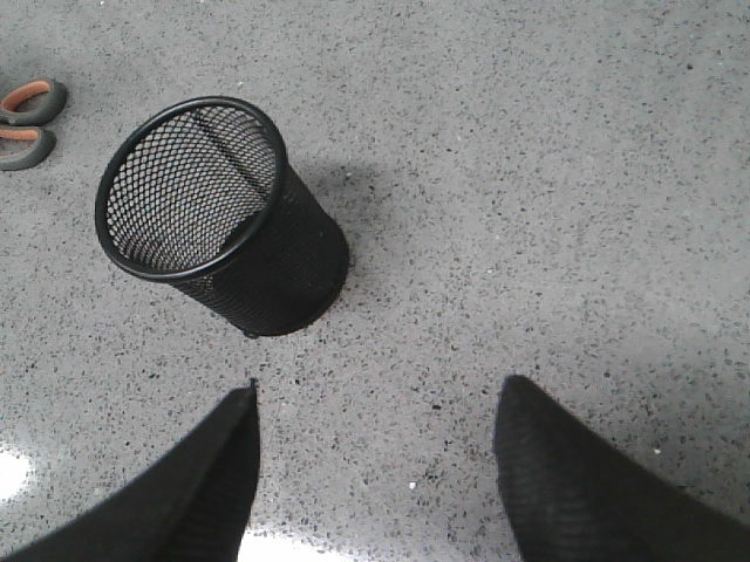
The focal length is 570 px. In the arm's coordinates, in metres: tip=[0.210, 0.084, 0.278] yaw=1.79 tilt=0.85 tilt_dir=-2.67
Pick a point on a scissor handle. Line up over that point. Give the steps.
Scissor handle: pixel (53, 104)
Going straight down, the gripper lands at: (484, 491)
Gap right in the picture ~ -0.281 m
Gap up in the picture ~ 0.279 m
Picture right, in the arm's axes = (cos(yaw), sin(yaw)) = (cos(1.79), sin(1.79)) = (-0.217, 0.976)
Picture up, in the arm's axes = (-sin(yaw), cos(yaw)) = (-0.976, -0.217)
Move = gap right * picture right + gap up * picture up = -0.281 * (-0.217, 0.976) + 0.279 * (-0.976, -0.217) = (-0.211, -0.335) m
New position = tip + move = (0.210, 0.084) + (-0.211, -0.335) = (-0.001, -0.251) m
Distance to move = sqrt((-0.211)**2 + (-0.335)**2) = 0.396 m
Lined up to begin with (within 0.02 m)? 0.396 >= 0.02, so no
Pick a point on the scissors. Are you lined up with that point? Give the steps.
Scissors: pixel (25, 129)
Going straight down, the gripper lands at: (484, 491)
Gap right in the picture ~ -0.296 m
Gap up in the picture ~ 0.257 m
Picture right, in the arm's axes = (cos(yaw), sin(yaw)) = (cos(1.79), sin(1.79)) = (-0.217, 0.976)
Picture up, in the arm's axes = (-sin(yaw), cos(yaw)) = (-0.976, -0.217)
Move = gap right * picture right + gap up * picture up = -0.296 * (-0.217, 0.976) + 0.257 * (-0.976, -0.217) = (-0.187, -0.345) m
New position = tip + move = (0.210, 0.084) + (-0.187, -0.345) = (0.023, -0.261) m
Distance to move = sqrt((-0.187)**2 + (-0.345)**2) = 0.392 m
Lined up (within 0.02 m)? 0.392 >= 0.02, so no
